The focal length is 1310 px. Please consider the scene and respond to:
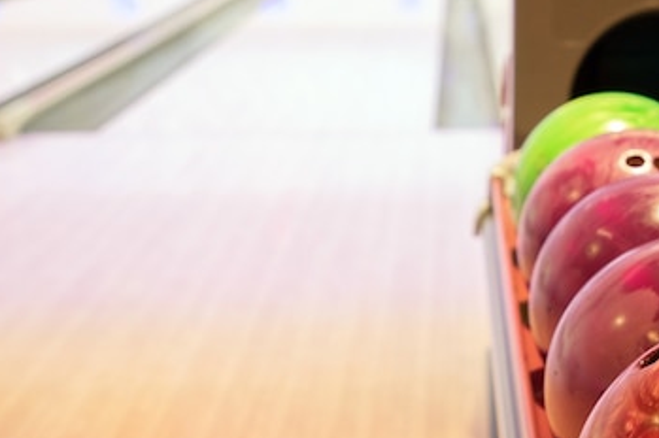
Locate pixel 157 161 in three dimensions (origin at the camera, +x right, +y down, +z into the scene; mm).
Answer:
(-385, -129, 2942)

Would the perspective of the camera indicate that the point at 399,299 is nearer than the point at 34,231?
Yes

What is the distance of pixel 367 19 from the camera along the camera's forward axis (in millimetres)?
4824

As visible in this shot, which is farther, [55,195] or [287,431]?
[55,195]

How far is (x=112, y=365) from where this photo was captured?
187 centimetres

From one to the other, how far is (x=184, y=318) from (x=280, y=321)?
0.50 feet

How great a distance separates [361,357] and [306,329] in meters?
0.14

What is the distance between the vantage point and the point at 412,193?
8.64 ft

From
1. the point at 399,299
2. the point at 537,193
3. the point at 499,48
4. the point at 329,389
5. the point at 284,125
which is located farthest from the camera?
the point at 499,48

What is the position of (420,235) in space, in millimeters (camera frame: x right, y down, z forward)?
(164, 29, 2384)

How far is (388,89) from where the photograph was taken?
11.9ft

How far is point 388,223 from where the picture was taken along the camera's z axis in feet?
8.08

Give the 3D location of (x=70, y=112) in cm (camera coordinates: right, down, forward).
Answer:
(-70, -29, 354)

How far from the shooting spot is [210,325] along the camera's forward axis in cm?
200

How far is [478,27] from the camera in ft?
15.2

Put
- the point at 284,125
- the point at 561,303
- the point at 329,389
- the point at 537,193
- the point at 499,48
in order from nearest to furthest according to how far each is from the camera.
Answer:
1. the point at 561,303
2. the point at 537,193
3. the point at 329,389
4. the point at 284,125
5. the point at 499,48

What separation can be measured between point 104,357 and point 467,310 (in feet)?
1.82

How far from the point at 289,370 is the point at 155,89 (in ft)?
6.85

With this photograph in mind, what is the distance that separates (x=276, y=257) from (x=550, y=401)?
49.0 inches

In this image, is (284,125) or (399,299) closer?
(399,299)

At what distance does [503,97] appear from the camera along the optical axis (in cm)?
249

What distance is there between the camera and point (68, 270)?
2264mm

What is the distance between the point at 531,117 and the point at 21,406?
0.91 m
